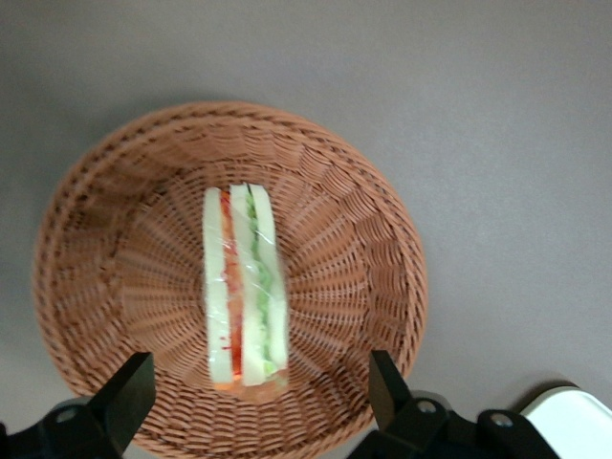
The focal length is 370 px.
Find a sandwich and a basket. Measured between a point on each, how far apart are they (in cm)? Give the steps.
Sandwich: at (244, 297), depth ≈ 22.5 cm
Basket: at (368, 258), depth ≈ 30.8 cm
Gap in the image plane ≈ 9.1 cm
Depth gap = 30.8 - 22.5 = 8.3 cm
Distance = sqrt(gap in the image plane^2 + depth gap^2) = sqrt(9.1^2 + 8.3^2) = 12.3 cm
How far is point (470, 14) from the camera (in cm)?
27.5
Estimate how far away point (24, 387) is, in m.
0.356
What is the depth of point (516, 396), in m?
0.355
